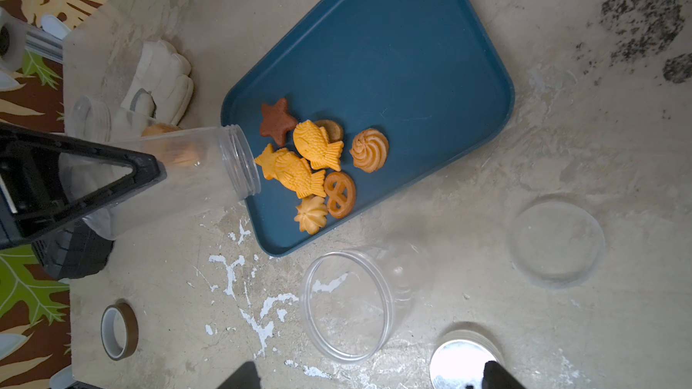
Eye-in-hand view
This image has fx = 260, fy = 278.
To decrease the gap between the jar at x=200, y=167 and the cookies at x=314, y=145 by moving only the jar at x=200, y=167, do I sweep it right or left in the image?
right

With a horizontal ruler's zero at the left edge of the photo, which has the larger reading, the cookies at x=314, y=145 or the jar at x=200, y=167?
the cookies

